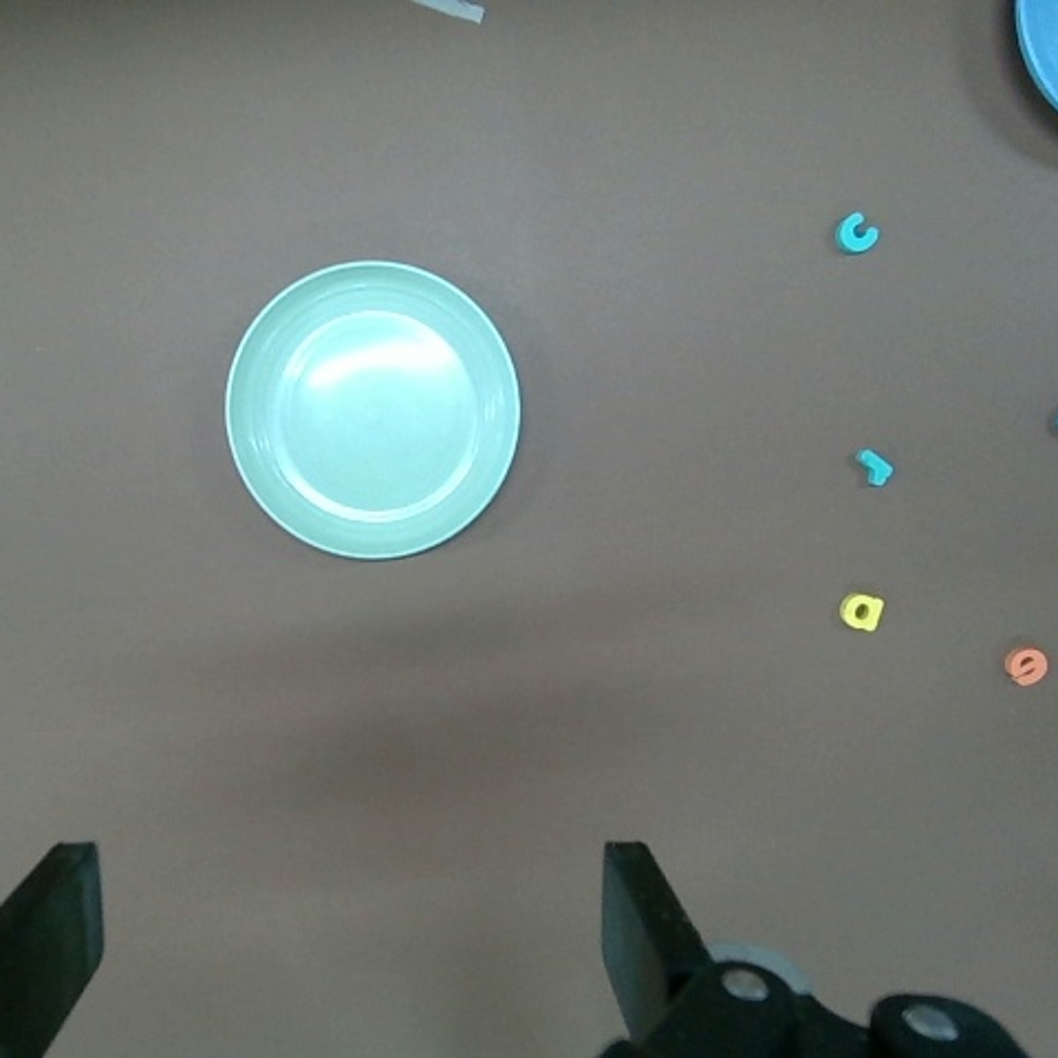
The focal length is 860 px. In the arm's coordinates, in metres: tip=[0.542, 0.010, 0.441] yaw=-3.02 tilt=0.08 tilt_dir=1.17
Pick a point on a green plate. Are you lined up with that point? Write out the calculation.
Green plate: pixel (373, 408)
Going straight down, the gripper lands at: (418, 530)
Gap right in the image ≈ -0.030 m
Gap up in the image ≈ 0.082 m
Image right, in the arm's axes = (cos(yaw), sin(yaw)) = (cos(-3.02), sin(-3.02)) = (-0.993, -0.121)
Image up, in the arm's axes = (-sin(yaw), cos(yaw)) = (0.121, -0.993)
Move = gap right × image right + gap up × image up = -0.030 × (-0.993, -0.121) + 0.082 × (0.121, -0.993) = (0.040, -0.078) m
Goal = tip + move = (0.542, 0.010) + (0.040, -0.078) = (0.582, -0.068) m
Length of the move = √(0.040² + (-0.078)²) = 0.088 m
Lined up (within 0.02 m)? 0.088 ≥ 0.02, so no
